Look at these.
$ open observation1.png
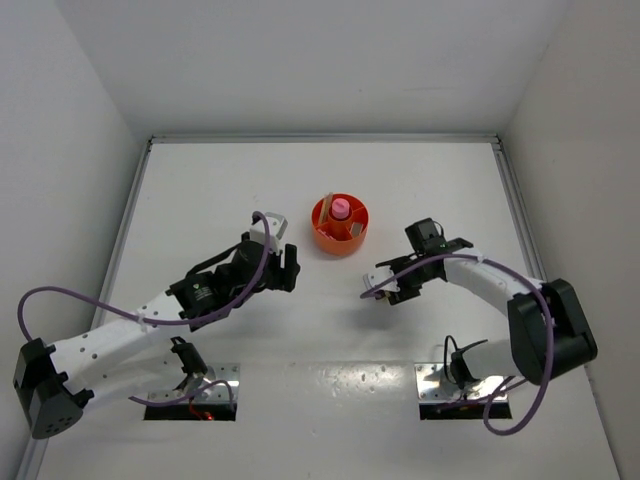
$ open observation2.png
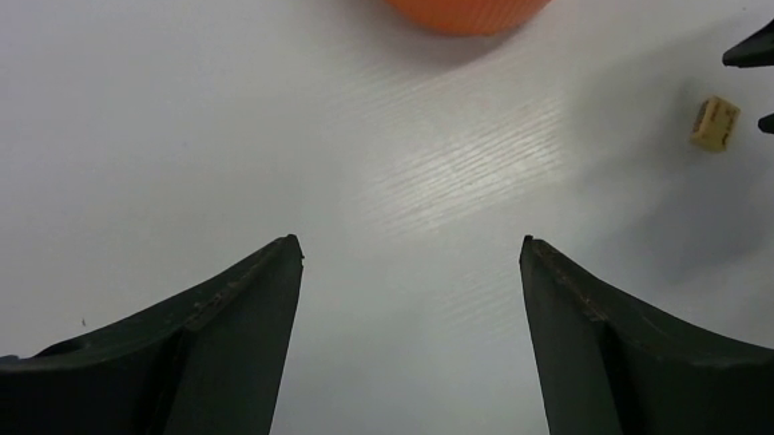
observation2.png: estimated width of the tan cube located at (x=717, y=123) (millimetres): 25
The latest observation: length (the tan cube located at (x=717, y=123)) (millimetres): 36
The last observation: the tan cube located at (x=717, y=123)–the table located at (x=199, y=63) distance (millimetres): 337
